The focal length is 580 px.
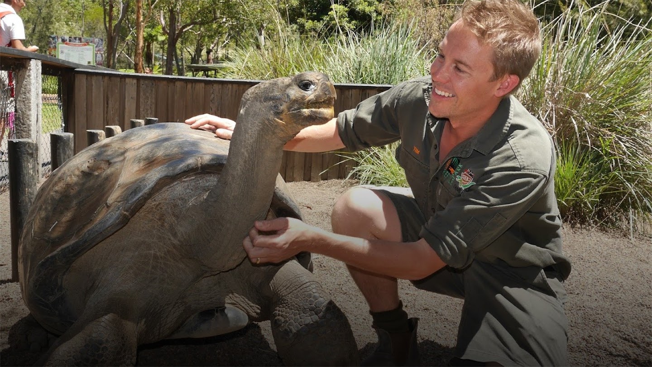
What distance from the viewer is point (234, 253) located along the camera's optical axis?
1935 millimetres

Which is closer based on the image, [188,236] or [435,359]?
[188,236]

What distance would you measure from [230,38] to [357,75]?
25.6m

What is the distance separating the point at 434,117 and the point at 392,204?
438 mm

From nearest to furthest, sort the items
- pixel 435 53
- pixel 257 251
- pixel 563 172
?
pixel 257 251, pixel 563 172, pixel 435 53

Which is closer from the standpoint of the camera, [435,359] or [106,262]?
[106,262]

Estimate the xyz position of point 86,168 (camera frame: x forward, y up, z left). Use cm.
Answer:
(237, 6, 99)

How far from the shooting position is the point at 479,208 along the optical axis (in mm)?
1959

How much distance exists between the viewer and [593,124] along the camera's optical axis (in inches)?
195

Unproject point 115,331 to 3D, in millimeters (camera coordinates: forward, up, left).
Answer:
(1810, -467, 663)

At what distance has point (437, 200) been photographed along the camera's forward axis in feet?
7.46

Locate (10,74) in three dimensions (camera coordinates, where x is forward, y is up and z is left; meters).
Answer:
(5.18, 0.98, 2.84)

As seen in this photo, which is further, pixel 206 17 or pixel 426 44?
pixel 206 17

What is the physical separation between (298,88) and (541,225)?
111 cm

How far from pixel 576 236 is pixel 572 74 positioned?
1.52 meters

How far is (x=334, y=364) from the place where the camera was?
208 cm

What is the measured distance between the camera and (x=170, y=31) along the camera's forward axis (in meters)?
22.7

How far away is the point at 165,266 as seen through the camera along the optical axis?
2025 mm

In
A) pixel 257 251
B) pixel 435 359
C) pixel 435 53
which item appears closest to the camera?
pixel 257 251

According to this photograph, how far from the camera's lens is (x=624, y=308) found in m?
3.26

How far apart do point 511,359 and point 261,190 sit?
3.55ft

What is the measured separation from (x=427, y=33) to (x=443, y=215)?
10.0 metres

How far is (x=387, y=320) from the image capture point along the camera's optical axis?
248 cm
